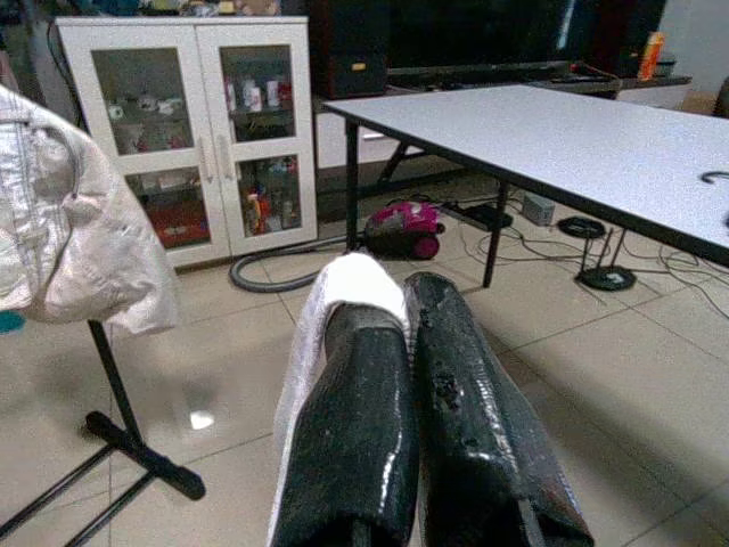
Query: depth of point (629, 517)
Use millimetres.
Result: That's 896 millimetres.
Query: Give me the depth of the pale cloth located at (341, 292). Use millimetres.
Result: 90 millimetres.
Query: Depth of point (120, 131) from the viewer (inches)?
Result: Its depth is about 53.4 inches.
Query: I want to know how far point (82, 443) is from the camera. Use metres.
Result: Looks like 1.016 metres.
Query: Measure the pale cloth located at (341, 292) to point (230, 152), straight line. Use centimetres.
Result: Just about 150.8 centimetres.
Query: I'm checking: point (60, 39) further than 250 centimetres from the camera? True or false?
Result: false
